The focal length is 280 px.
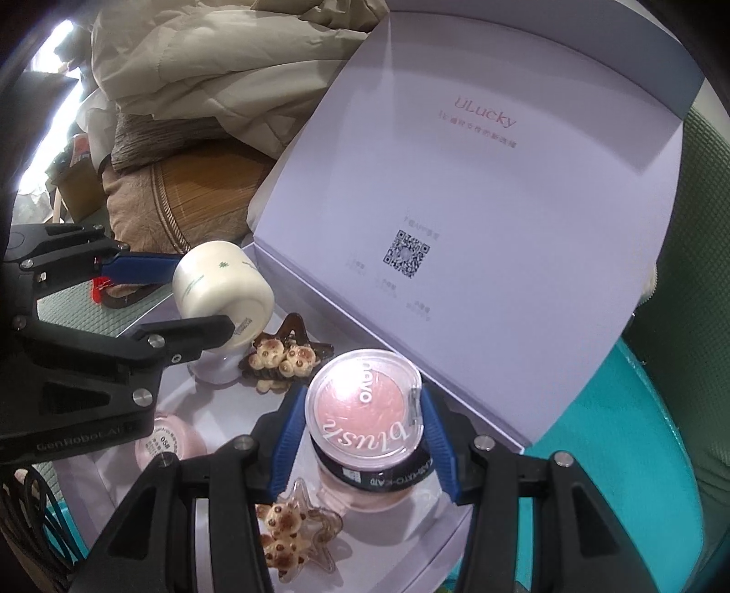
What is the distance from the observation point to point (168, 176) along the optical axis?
205 mm

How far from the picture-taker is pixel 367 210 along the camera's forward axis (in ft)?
0.456

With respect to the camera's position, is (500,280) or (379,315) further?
(379,315)

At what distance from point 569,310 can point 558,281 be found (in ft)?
0.045

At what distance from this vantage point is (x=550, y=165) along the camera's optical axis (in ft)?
0.300

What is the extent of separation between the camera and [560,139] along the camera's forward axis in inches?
3.39

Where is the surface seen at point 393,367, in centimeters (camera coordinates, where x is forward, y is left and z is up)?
(12.7, -1.4, -2.5)

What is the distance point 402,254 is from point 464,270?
31 mm

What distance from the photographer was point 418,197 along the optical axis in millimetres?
125

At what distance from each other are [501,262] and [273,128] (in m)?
0.206

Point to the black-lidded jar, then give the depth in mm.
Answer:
[388, 479], 103 mm

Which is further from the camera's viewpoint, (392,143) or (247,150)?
(247,150)

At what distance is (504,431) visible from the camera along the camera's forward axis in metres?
0.115

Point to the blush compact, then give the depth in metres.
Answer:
[364,418], 0.113 metres

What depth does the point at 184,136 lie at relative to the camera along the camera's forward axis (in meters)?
0.195

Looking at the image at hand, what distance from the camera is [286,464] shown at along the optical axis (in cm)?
8.1

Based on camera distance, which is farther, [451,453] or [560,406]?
[560,406]

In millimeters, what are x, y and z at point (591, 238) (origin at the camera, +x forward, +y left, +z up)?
(87, -97, 32)

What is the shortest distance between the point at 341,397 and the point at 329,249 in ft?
0.265
